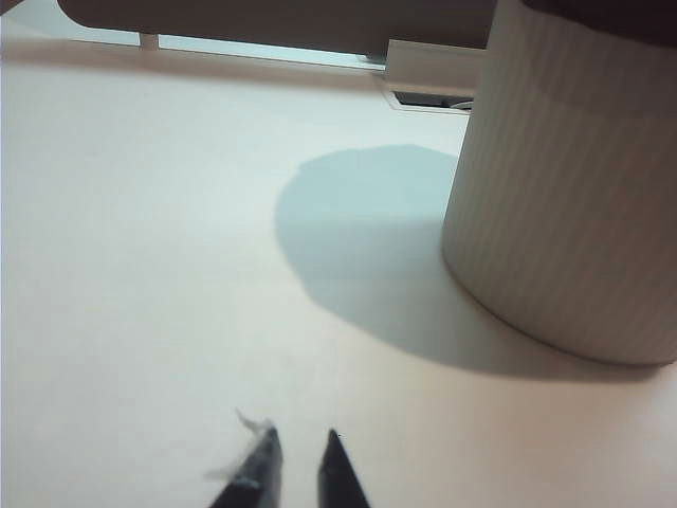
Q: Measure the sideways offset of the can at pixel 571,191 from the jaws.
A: Right by 11.9 cm
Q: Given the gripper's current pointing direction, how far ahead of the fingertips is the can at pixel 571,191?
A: ~16.1 cm
